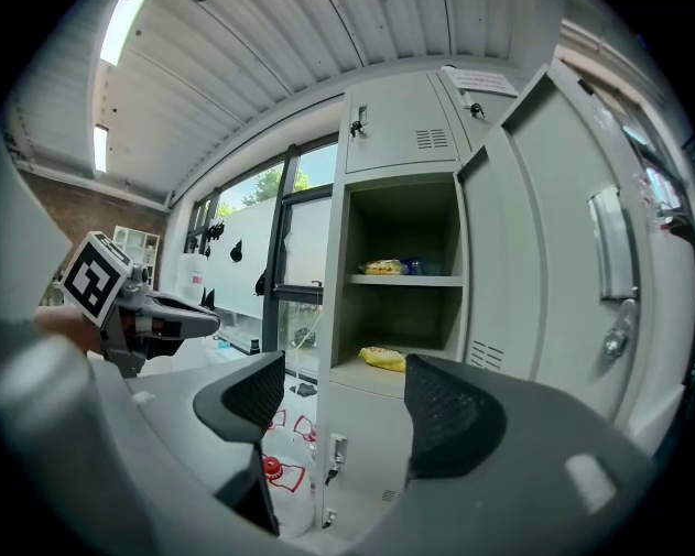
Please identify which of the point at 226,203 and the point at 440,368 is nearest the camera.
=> point at 440,368
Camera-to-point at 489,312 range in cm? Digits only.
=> 20.0
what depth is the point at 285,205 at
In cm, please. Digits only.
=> 136.2
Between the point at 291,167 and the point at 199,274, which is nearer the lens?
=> point at 199,274
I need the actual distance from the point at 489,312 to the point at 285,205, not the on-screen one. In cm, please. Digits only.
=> 155.4
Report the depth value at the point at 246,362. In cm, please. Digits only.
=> 6.9
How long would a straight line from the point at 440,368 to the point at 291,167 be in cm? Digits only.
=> 182.9
